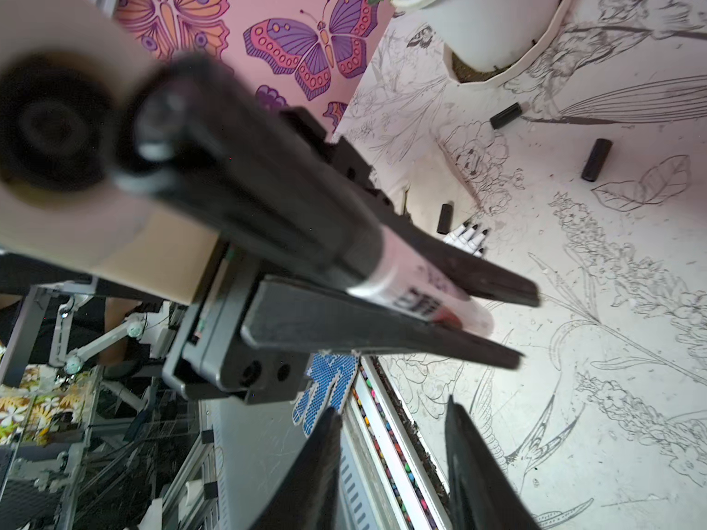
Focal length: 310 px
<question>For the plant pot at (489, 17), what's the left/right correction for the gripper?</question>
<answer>The off-center distance of the plant pot at (489, 17) from the gripper centerline is 10.5 cm right.</answer>
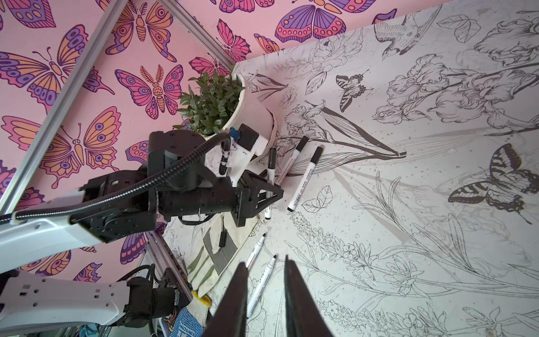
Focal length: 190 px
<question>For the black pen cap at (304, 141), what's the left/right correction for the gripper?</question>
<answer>The off-center distance of the black pen cap at (304, 141) from the gripper centerline is 9.3 cm right.</answer>
